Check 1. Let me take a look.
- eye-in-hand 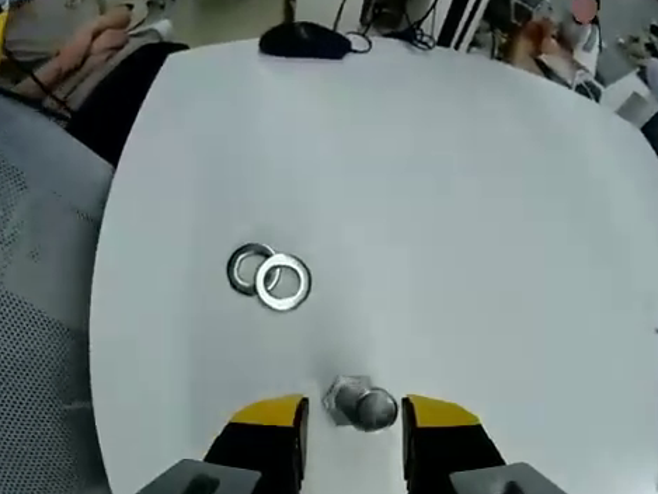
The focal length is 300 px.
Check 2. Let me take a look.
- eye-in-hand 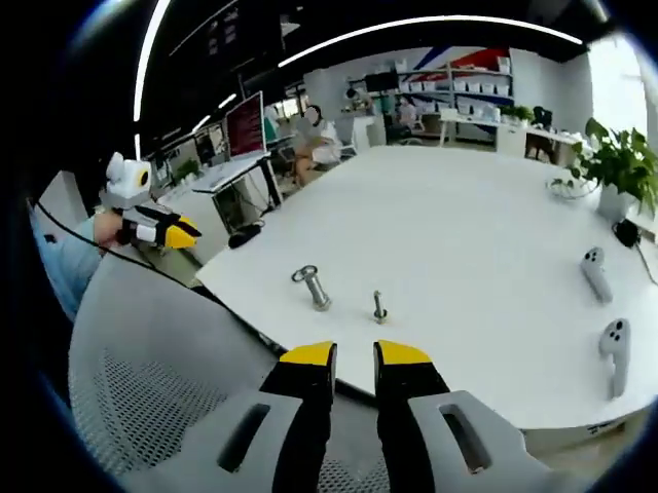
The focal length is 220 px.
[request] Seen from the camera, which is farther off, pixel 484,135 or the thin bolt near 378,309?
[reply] Pixel 484,135.
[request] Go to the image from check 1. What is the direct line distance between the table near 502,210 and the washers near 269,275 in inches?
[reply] About 8.3 inches.
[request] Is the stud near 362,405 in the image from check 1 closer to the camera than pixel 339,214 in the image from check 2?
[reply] Yes.
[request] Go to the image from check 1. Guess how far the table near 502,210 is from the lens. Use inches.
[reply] About 9.4 inches.
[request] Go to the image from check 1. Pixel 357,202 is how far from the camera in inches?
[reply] About 8.9 inches.
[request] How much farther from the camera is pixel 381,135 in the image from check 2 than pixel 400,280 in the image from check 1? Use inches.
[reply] 140.3 inches.
